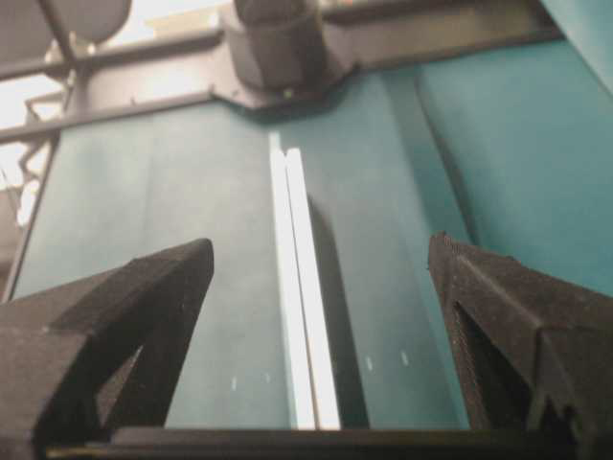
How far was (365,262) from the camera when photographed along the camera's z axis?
1.928ft

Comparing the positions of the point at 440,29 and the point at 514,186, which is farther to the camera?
the point at 440,29

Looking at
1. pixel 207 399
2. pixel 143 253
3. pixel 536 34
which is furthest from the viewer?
pixel 536 34

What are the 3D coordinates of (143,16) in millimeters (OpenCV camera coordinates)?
(-260, -363, 1016)

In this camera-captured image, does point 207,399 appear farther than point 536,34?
No

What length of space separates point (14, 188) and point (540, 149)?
0.631 metres

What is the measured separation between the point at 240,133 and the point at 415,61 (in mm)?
245

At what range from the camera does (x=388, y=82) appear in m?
0.776

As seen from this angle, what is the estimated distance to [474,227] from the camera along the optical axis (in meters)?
0.600

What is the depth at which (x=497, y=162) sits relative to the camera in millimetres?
657

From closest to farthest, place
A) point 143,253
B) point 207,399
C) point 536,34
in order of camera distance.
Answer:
point 207,399, point 143,253, point 536,34

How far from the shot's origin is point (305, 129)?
2.412 ft

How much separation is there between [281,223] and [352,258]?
0.251 feet

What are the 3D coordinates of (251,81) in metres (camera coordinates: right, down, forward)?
(-0.064, -0.196, 0.778)

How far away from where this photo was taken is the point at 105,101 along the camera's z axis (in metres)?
0.834

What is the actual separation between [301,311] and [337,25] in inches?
20.16

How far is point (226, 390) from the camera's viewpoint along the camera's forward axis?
0.515 metres

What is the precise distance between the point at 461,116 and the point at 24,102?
1.934 ft

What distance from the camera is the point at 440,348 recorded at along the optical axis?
0.515 meters

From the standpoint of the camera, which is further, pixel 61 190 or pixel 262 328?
pixel 61 190

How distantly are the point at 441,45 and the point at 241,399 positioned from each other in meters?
0.539

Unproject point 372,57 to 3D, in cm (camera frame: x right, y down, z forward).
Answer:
(9.1, -23.8, 81.3)

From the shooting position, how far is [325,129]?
2.396 feet
